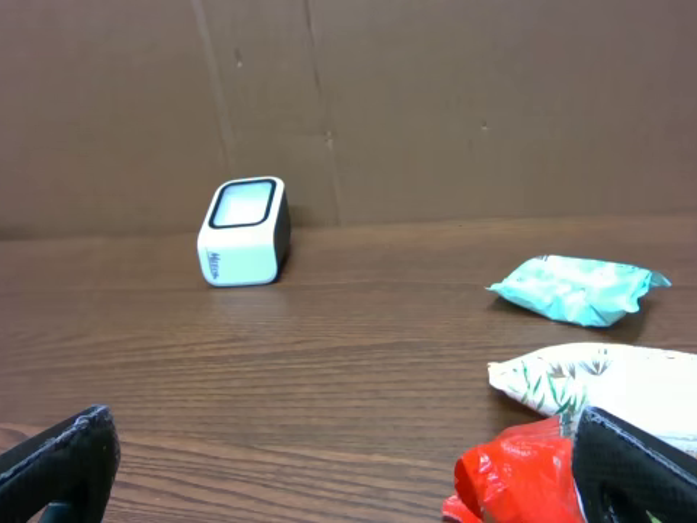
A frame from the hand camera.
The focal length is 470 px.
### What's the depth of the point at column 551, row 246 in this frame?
51.8 cm

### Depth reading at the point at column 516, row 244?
53.2 cm

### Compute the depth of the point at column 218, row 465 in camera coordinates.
31.4 cm

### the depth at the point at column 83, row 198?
73.9 cm

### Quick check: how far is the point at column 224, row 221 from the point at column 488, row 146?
32.3 cm

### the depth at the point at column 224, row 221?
53.1 cm

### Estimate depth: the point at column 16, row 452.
7.1 cm

